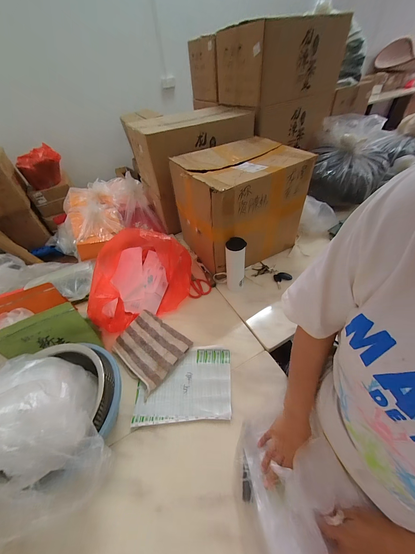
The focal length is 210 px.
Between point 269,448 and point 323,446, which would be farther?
point 269,448

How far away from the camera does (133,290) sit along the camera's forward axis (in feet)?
2.71

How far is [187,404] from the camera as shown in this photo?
585 mm

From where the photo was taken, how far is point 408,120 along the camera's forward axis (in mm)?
1386

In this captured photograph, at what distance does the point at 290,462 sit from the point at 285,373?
222 mm

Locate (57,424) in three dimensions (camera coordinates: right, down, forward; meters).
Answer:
(-0.259, 0.254, 0.367)

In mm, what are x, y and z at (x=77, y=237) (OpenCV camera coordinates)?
(-613, -187, 1005)

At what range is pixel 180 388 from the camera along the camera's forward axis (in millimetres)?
618

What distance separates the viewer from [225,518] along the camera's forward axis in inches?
17.27

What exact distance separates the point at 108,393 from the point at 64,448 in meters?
0.18

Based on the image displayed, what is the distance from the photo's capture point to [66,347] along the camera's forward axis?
585 millimetres

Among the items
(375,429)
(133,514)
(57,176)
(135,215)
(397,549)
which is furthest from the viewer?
(57,176)

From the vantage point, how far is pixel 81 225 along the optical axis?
3.394 feet

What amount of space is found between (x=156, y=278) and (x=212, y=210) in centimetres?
37.4

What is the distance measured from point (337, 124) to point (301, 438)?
1504 mm

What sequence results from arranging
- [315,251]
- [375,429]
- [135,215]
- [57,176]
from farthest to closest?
[57,176]
[135,215]
[315,251]
[375,429]

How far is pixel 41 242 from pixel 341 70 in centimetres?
269.4

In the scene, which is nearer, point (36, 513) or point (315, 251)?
point (36, 513)

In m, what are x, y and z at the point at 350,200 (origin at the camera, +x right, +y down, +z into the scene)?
(0.751, -0.399, 1.119)

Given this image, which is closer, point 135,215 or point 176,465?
point 176,465

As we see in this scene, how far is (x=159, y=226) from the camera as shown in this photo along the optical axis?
1.16m

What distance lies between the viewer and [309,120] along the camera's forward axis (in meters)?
1.19

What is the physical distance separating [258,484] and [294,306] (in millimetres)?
386
